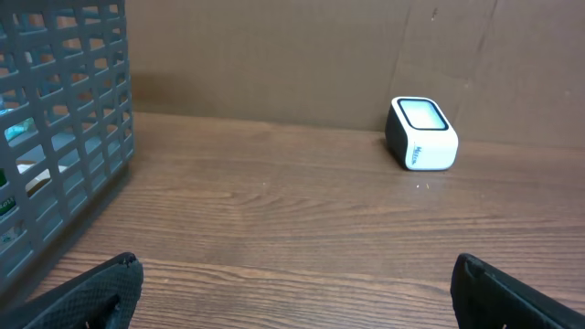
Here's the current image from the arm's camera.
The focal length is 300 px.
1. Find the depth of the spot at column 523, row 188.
About 18.5 inches.
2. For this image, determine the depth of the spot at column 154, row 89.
About 24.3 inches.
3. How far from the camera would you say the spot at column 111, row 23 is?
About 12.0 inches.
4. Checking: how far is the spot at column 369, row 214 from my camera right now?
About 15.3 inches.
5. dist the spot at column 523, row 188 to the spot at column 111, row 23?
About 24.0 inches.
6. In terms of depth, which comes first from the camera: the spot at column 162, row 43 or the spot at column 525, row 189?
The spot at column 525, row 189.
